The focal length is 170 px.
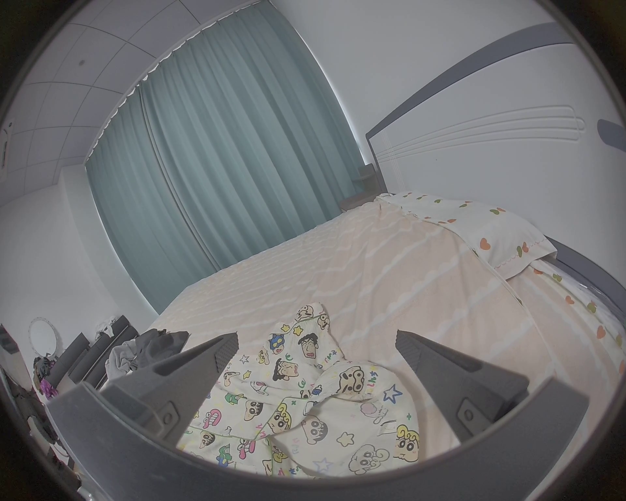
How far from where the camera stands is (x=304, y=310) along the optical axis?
1.311ft

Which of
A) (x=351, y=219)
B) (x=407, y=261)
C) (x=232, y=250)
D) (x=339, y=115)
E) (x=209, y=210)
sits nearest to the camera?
(x=407, y=261)

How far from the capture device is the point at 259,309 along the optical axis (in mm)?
539

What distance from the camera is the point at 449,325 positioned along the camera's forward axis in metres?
0.192

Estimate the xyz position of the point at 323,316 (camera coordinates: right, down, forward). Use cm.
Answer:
(2.5, 15.4, 37.8)

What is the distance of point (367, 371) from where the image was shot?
0.663ft

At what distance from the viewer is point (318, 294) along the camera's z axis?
0.441m

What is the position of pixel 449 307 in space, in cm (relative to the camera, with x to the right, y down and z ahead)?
(20.7, 8.7, 20.4)

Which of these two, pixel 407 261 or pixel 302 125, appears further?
pixel 302 125

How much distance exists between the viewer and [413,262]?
285 millimetres

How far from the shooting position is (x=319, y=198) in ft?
4.853

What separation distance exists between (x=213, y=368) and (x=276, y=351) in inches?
12.14

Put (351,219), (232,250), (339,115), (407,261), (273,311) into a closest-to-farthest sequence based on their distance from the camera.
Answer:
(407,261) → (273,311) → (351,219) → (339,115) → (232,250)

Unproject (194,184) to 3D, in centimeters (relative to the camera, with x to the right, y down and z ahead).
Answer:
(-112.5, -62.8, 133.9)

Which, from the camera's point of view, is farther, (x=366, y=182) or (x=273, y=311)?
(x=366, y=182)

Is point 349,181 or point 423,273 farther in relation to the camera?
point 349,181

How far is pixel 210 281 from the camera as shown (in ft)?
3.809

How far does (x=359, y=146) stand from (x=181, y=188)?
1.704 meters

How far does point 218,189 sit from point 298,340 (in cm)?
153.9

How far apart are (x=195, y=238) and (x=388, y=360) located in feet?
6.256

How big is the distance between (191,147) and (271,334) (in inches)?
69.33

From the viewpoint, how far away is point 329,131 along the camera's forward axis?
1.249 meters

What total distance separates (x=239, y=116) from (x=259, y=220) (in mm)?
954
